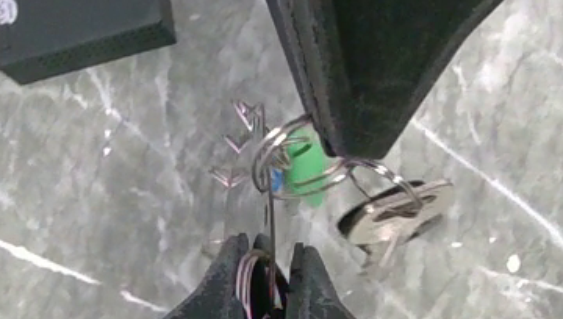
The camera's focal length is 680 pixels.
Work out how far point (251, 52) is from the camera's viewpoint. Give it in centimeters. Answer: about 38.8 centimeters
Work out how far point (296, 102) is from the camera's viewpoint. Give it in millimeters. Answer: about 373 millimeters
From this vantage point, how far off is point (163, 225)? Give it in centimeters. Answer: about 36.6 centimeters
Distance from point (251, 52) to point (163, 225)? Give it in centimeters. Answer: about 10.9 centimeters
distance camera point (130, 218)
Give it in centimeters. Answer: about 37.0 centimeters
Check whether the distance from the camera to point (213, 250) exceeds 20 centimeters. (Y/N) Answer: Y
